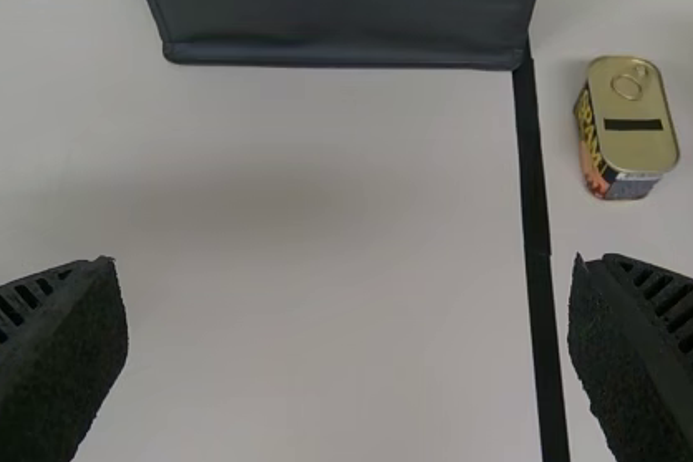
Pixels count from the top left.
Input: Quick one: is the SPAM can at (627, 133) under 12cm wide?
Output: yep
